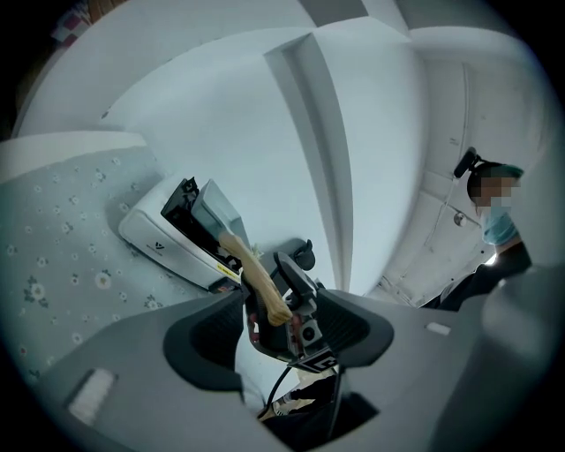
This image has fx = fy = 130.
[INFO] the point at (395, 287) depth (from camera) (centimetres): 276
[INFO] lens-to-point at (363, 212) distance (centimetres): 87
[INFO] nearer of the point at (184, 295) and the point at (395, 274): point at (184, 295)
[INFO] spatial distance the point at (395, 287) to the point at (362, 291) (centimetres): 118
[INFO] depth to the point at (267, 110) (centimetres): 45
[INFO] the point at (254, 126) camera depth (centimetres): 47
